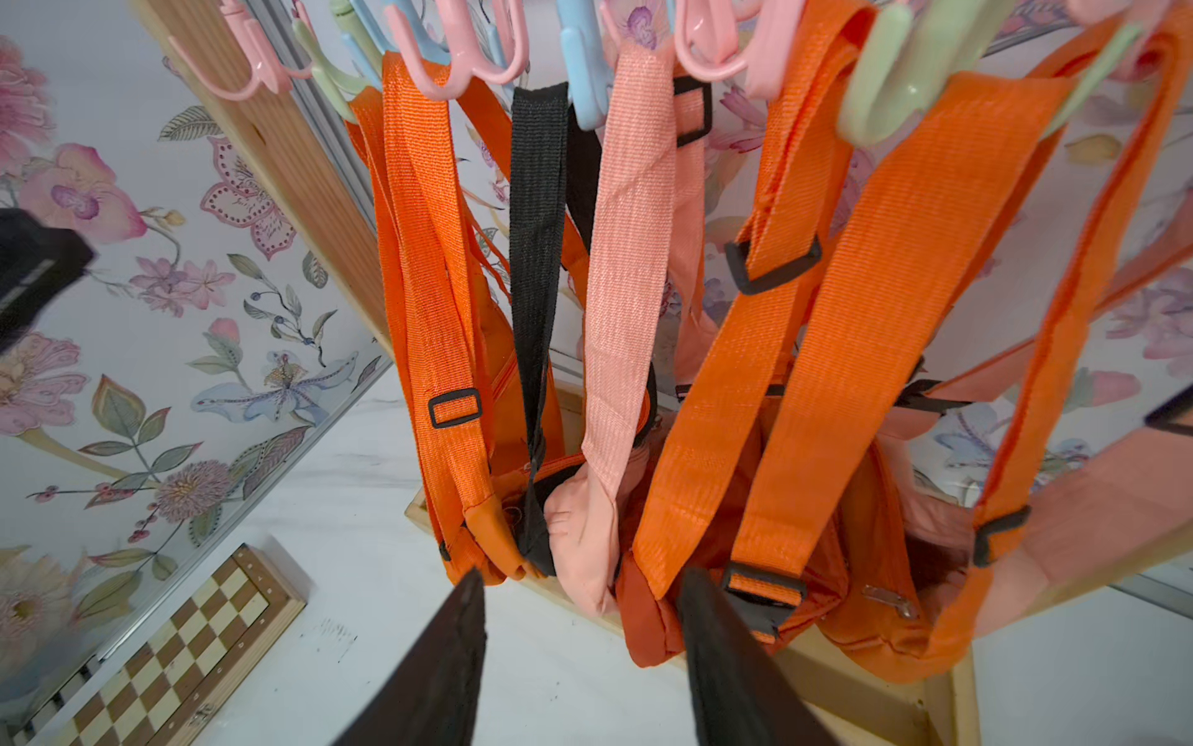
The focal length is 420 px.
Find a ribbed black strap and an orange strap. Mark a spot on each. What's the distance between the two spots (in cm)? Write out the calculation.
Ribbed black strap: at (540, 107), depth ≈ 19.1 cm
Orange strap: at (805, 156), depth ≈ 12.8 cm
Difference across the image ≈ 10.1 cm
Depth difference = 19.1 - 12.8 = 6.3 cm
Distance = sqrt(difference across the image^2 + depth difference^2) = sqrt(10.1^2 + 6.3^2) = 11.9 cm
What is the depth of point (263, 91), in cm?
26.0
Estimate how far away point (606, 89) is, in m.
0.17
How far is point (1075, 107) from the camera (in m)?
0.11
